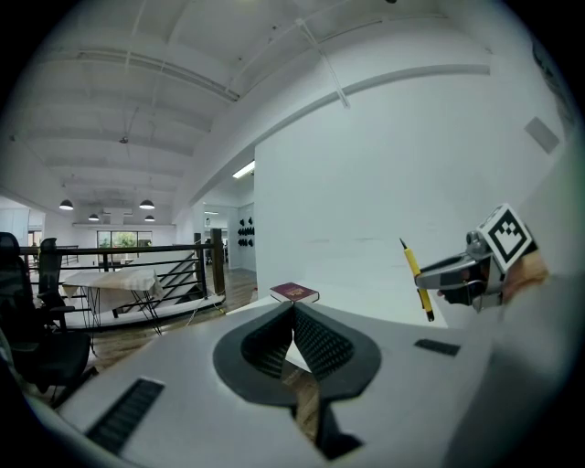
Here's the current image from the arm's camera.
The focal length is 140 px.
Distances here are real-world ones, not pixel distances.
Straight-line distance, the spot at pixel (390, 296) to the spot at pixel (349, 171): 0.762m.
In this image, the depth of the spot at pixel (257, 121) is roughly 1.331m.
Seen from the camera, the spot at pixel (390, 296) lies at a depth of 0.582m.
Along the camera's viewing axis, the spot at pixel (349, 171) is 0.796m out.
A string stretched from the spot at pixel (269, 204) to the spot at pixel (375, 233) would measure 0.899m.
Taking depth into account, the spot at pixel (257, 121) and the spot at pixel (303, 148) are 0.867m apart.
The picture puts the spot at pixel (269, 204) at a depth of 1.237m.
